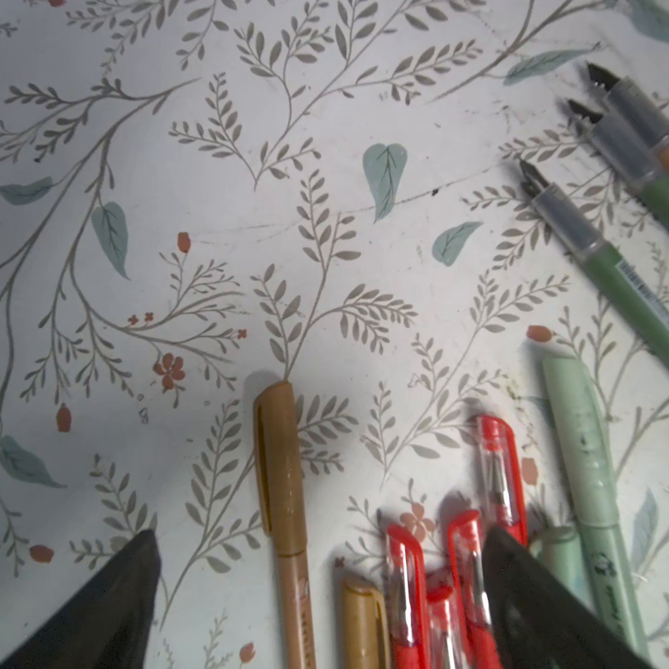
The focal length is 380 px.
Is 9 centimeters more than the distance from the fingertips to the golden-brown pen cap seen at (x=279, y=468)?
yes

